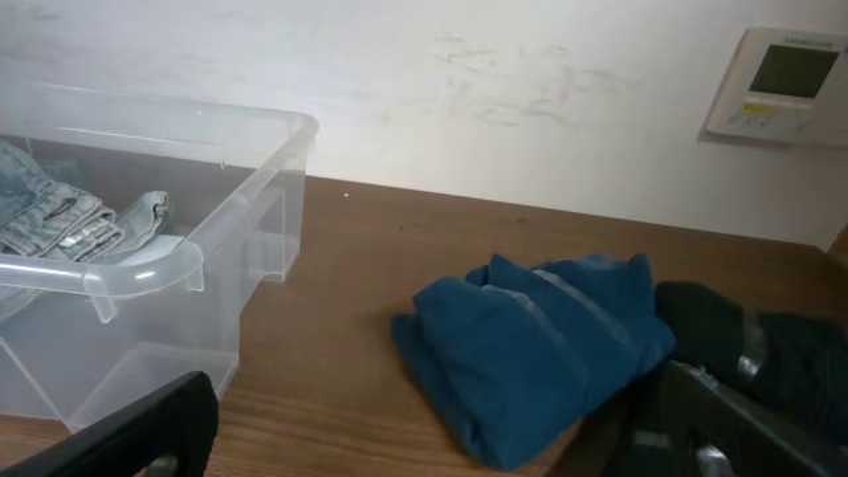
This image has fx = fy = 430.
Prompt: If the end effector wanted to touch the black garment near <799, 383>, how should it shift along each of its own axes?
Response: 285 millimeters right / 163 millimeters down / 177 millimeters forward.

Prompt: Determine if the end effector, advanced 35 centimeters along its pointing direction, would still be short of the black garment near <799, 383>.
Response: No.

